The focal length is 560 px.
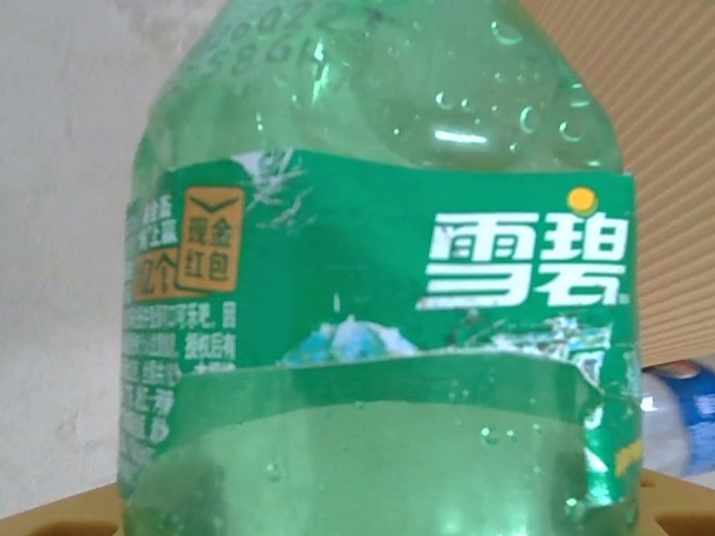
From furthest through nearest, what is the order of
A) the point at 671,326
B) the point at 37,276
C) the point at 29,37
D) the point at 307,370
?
the point at 29,37
the point at 37,276
the point at 671,326
the point at 307,370

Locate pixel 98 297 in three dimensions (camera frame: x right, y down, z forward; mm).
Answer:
(-124, 14, 269)

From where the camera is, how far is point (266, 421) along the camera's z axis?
0.185ft

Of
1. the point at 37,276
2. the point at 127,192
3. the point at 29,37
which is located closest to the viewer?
the point at 37,276

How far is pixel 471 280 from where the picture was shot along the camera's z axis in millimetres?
57

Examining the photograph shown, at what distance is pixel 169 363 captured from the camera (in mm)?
62

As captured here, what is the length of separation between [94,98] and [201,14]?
0.291ft

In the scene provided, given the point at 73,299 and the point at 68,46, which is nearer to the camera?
the point at 73,299

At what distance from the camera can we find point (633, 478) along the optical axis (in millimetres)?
60

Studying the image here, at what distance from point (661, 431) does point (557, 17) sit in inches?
8.21

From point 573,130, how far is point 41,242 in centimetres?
27.4

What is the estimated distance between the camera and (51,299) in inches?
10.37

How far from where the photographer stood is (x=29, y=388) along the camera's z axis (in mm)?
247

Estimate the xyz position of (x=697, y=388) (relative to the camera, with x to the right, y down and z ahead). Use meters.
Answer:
(0.180, 0.064, 0.284)

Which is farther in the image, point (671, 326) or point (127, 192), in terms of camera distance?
point (127, 192)

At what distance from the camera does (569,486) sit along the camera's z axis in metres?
0.056

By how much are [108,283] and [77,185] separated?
0.056 meters

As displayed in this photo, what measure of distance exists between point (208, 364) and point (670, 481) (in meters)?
0.066

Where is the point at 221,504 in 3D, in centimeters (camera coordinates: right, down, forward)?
(-1.4, 2.4, 5.6)

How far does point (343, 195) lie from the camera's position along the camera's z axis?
58 millimetres

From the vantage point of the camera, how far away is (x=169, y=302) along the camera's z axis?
0.206 ft

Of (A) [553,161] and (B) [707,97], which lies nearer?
(A) [553,161]
